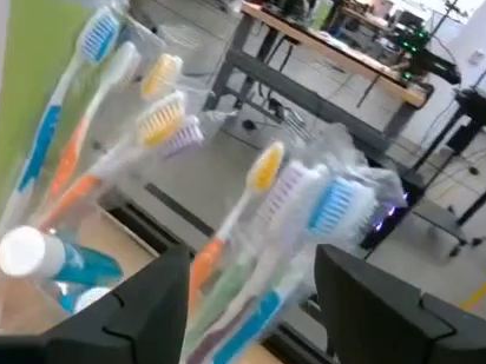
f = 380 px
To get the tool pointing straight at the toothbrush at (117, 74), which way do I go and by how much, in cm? 6.9 cm to the left; 4.3 cm up
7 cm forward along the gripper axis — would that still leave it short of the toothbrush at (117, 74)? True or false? true
